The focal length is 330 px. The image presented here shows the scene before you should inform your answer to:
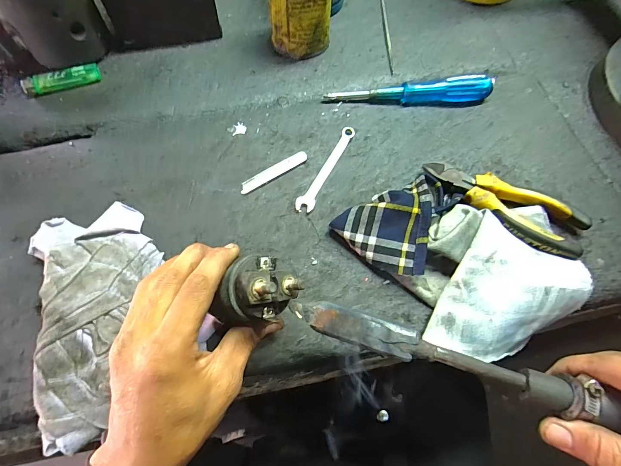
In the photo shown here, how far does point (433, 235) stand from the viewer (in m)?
0.303

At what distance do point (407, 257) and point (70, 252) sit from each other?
29.8 centimetres

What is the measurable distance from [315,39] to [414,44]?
136 mm

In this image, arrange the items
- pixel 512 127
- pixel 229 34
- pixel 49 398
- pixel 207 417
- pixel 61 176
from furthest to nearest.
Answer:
1. pixel 229 34
2. pixel 512 127
3. pixel 61 176
4. pixel 49 398
5. pixel 207 417

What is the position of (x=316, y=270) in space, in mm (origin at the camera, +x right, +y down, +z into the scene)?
(6, 35, 313)

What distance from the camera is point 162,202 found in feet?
1.124

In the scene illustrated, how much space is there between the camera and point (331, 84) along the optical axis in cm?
40.4

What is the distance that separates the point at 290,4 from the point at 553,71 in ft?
1.140

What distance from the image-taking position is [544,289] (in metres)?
0.285

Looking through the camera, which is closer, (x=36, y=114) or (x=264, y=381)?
(x=264, y=381)

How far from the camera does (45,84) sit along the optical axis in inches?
14.86

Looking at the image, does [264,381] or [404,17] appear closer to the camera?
[264,381]

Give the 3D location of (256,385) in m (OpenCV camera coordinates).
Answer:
(-0.048, 0.136, 0.298)

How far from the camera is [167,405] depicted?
0.197 meters

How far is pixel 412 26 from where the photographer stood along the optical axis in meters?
0.456

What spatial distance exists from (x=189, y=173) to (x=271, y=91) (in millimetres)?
139

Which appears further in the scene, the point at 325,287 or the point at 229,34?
the point at 229,34

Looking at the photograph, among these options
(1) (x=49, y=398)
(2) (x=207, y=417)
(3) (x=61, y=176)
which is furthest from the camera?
(3) (x=61, y=176)

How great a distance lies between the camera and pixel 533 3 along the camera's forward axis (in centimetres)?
49.8

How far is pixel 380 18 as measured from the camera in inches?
18.07

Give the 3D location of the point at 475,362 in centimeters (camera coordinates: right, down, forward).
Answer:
(10.9, 8.5, 22.0)

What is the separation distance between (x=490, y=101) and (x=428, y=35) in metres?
0.130

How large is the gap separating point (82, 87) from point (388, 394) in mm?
678
